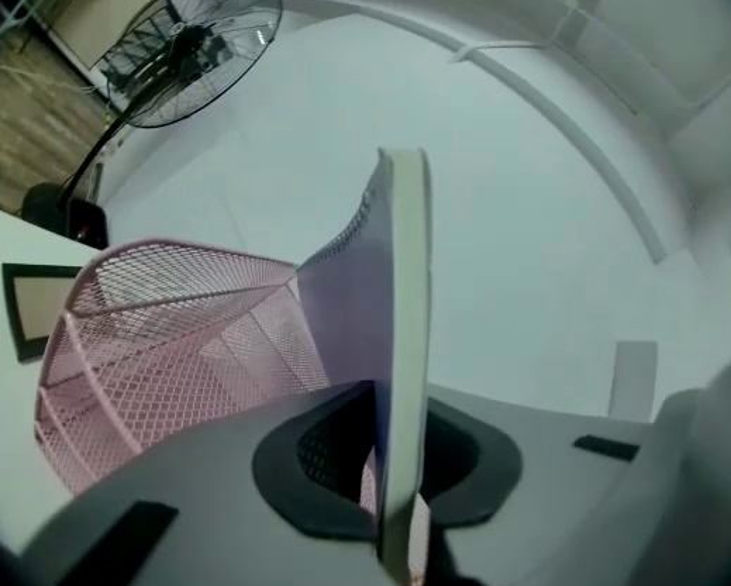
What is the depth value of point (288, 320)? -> 34.4 cm.
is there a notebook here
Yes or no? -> Yes.
